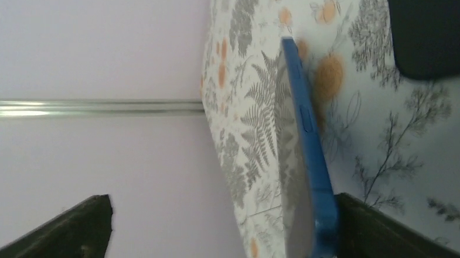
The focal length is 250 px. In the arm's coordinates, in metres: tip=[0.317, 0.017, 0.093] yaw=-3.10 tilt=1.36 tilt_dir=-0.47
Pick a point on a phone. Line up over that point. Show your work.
Phone: pixel (313, 237)
Going straight down, the gripper lands at: (404, 192)
Gap right in the picture ≈ 0.021 m (as if seen from straight overhead; perspective puts the point's pixel left of the landing spot)
Gap up in the picture ≈ -0.006 m
Picture right, in the arm's axes = (cos(yaw), sin(yaw)) = (cos(-3.10), sin(-3.10)) = (-0.999, -0.042)
Picture up, in the arm's axes = (-sin(yaw), cos(yaw)) = (0.042, -0.999)
Move = gap right × picture right + gap up × picture up = 0.021 × (-0.999, -0.042) + (-0.006) × (0.042, -0.999) = (-0.021, 0.005) m
Target = tip + move = (0.317, 0.017) + (-0.021, 0.005) = (0.296, 0.022) m
Distance to move = √((-0.021)² + 0.005²) = 0.022 m
Lined up before the move (within 0.02 m)? 0.022 ≥ 0.02, so no
